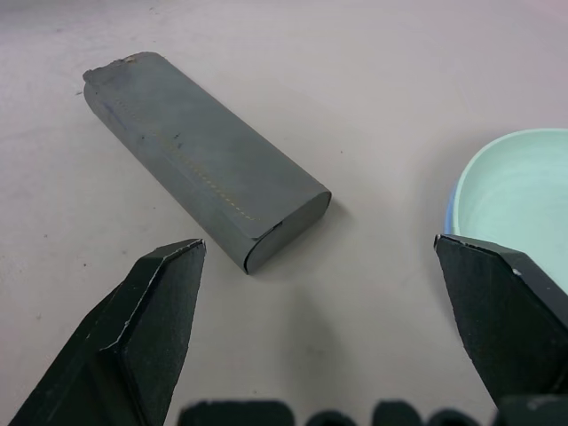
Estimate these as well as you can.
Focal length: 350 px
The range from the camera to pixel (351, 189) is 16.9 cm.
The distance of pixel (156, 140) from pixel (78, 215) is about 4.6 cm.
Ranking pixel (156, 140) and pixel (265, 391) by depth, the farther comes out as pixel (156, 140).
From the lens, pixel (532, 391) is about 6.4 cm away.
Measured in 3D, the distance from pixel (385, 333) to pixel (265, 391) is 4.8 cm.
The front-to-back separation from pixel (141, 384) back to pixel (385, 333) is 6.4 cm.
